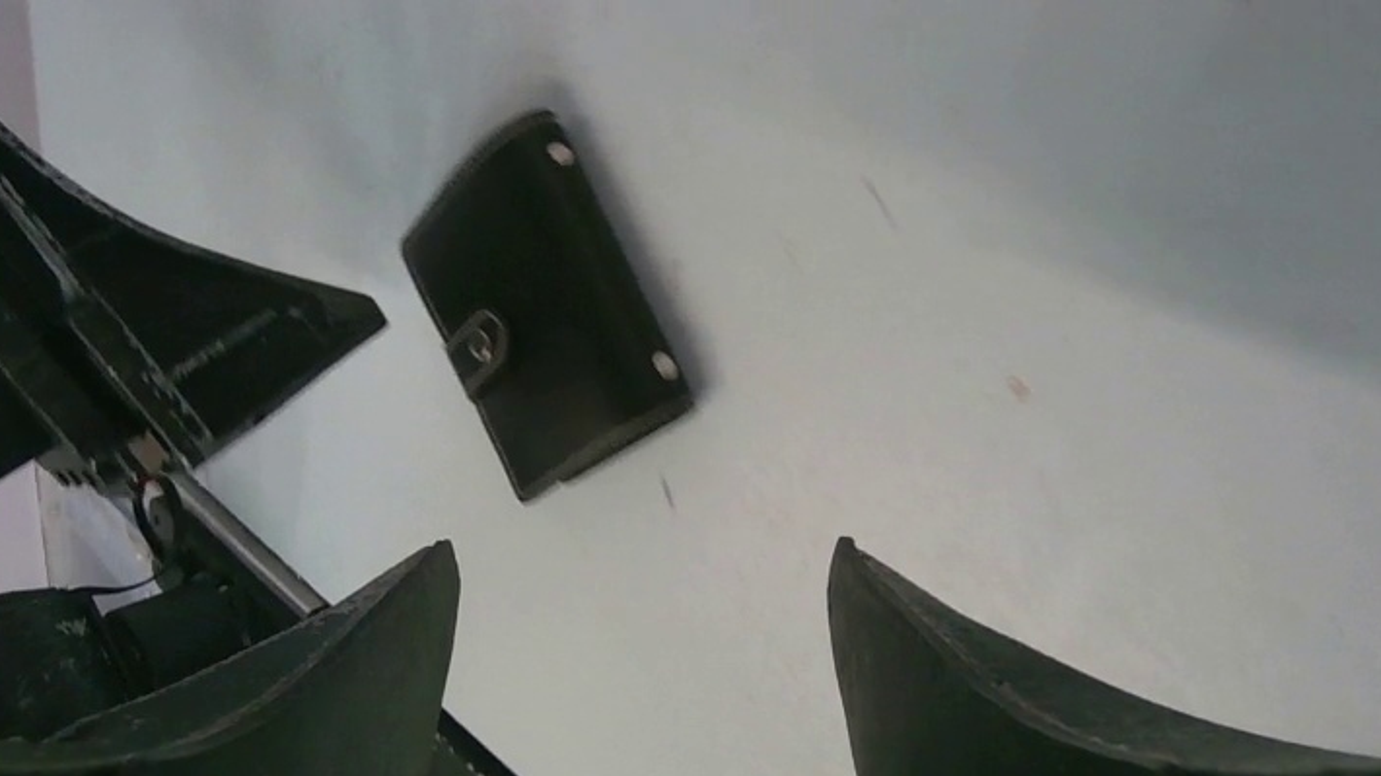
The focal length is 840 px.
The real-world length of the black card holder @ (559, 351) comes to approximately 10.5 centimetres.
The camera sees the black card holder @ (559, 351) at a depth of 26.0 centimetres.
